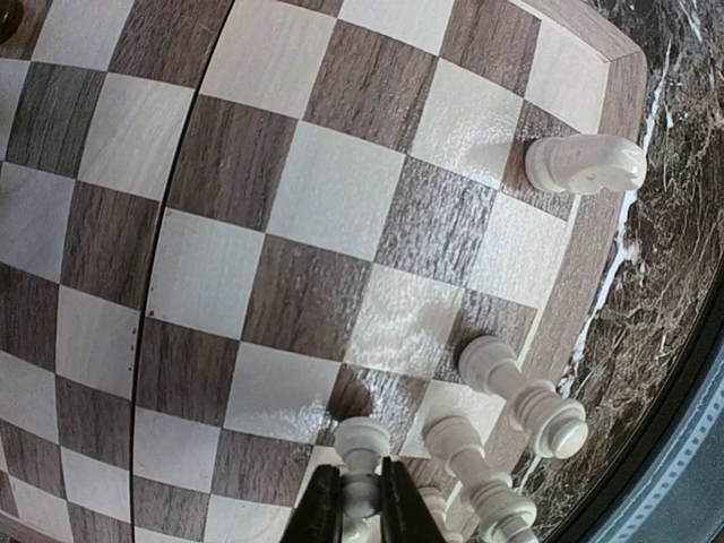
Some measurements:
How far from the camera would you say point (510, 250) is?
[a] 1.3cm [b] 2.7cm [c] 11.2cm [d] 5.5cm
c
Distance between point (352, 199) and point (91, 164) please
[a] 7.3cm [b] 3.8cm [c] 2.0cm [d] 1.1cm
a
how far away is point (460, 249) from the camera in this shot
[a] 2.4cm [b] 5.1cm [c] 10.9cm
c
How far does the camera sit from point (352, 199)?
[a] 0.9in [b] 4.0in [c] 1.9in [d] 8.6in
b
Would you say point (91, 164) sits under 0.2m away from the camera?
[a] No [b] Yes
b
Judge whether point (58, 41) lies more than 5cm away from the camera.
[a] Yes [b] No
a
